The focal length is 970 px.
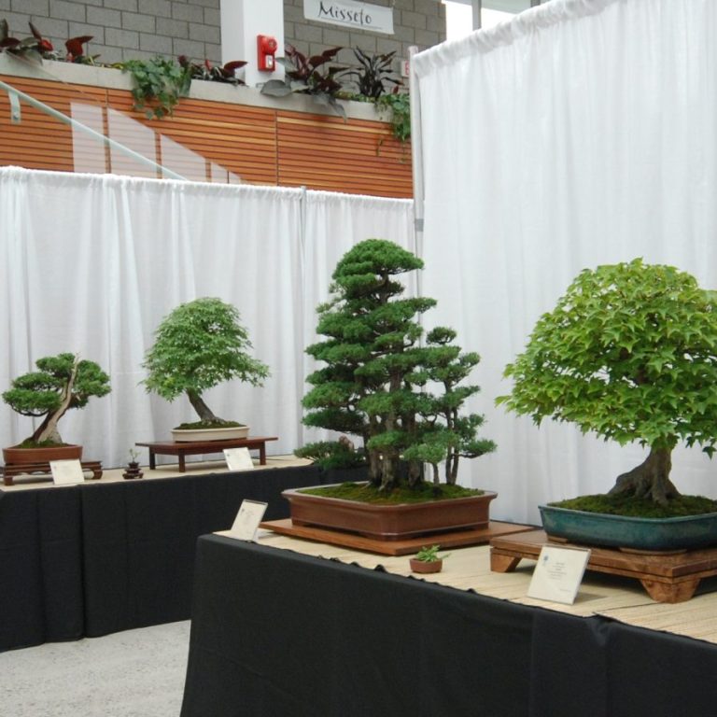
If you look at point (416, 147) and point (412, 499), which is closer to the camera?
point (412, 499)

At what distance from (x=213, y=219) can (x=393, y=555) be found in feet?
9.22

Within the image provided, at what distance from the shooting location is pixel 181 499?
3721 millimetres

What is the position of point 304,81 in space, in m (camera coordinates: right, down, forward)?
(-0.40, -2.06, 7.24)

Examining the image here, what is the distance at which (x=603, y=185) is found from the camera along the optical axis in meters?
2.21

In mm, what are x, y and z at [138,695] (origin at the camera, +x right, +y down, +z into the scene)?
(-669, 1024, 2965)

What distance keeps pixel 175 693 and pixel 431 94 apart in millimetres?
1923

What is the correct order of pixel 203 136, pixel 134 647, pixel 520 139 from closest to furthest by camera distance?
pixel 520 139 < pixel 134 647 < pixel 203 136

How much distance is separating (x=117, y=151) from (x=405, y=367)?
271cm

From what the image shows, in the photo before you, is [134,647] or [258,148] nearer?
[134,647]

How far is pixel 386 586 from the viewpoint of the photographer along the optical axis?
5.76 feet

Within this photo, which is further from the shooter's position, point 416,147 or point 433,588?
point 416,147

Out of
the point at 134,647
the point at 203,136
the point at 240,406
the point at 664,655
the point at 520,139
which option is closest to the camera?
the point at 664,655

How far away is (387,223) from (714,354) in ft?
11.5

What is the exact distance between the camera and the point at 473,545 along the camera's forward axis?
6.86 feet

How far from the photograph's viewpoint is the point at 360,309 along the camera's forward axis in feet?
7.41

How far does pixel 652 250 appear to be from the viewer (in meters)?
2.10

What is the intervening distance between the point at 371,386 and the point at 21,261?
2.34m

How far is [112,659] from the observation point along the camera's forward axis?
3.32m

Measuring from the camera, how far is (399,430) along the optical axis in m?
2.14

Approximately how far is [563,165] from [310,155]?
5.14m

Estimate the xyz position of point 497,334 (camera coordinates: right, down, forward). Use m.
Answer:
(0.35, -0.06, 2.45)

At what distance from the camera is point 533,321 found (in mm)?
2359
